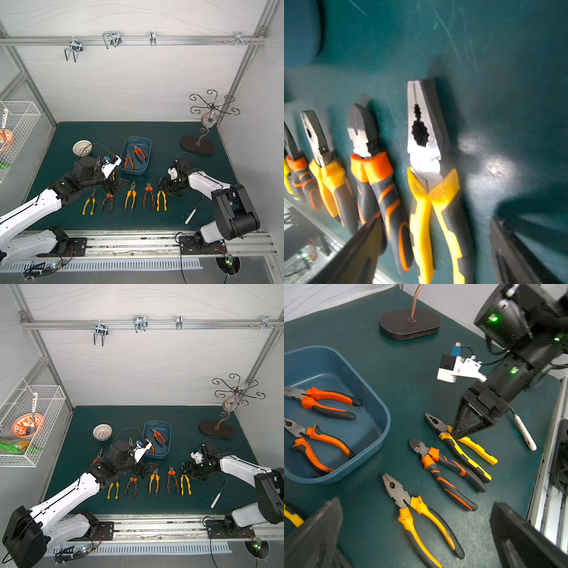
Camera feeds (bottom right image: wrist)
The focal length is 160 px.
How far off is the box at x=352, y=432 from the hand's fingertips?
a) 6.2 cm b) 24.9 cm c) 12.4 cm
b) 24.9 cm
